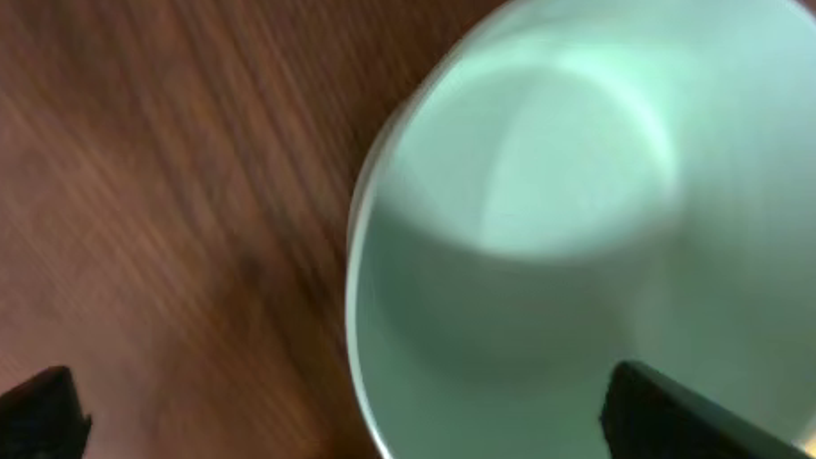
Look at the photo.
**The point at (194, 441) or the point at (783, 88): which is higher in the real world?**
point at (783, 88)

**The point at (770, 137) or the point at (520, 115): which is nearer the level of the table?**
point at (520, 115)

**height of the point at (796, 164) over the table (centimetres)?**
3.1

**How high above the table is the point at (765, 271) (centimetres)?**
2.9

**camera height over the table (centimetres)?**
13.9

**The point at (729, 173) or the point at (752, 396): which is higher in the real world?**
point at (752, 396)

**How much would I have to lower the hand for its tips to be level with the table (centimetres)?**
5.1

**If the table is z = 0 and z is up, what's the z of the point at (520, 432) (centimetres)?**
2.0

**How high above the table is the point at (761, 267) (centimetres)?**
2.8

